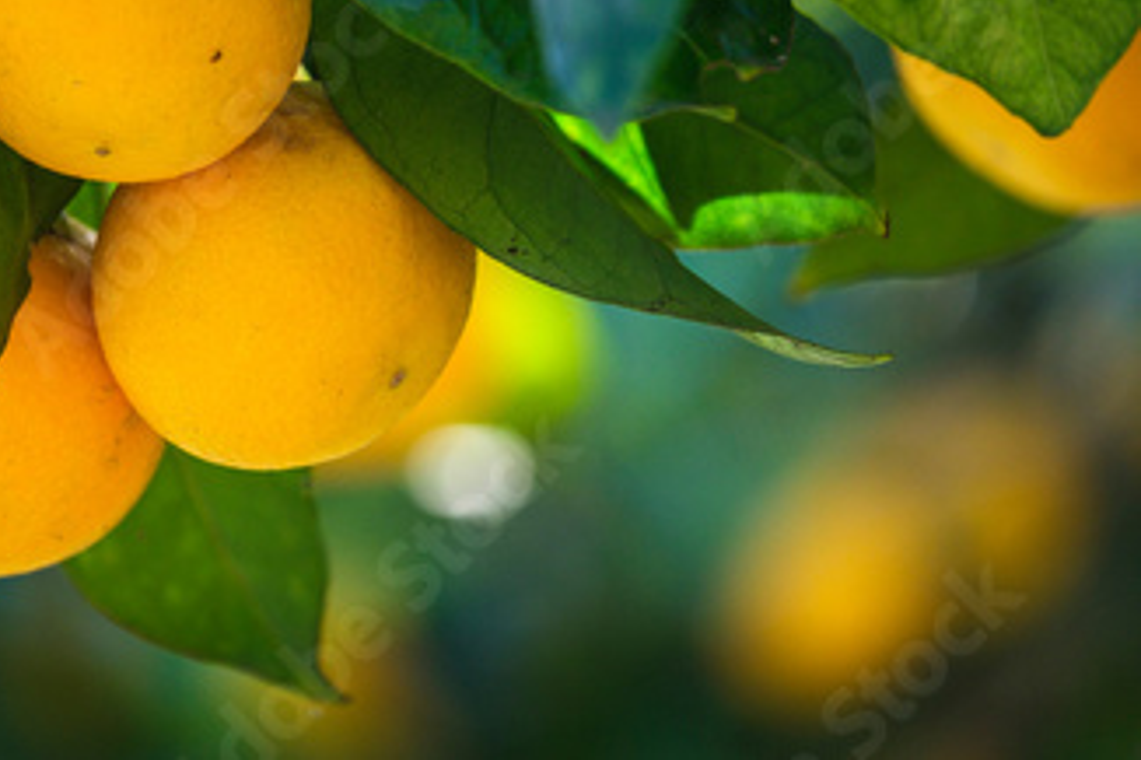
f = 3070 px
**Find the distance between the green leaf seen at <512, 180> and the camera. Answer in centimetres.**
55.3 centimetres.

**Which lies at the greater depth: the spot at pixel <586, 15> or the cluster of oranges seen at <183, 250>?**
The cluster of oranges seen at <183, 250>.

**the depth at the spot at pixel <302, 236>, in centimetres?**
55.1 centimetres.

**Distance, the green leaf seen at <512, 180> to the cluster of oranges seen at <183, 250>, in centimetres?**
6.1 centimetres.

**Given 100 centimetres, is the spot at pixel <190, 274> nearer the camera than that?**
Yes.

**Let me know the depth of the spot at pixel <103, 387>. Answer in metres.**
0.583 metres.

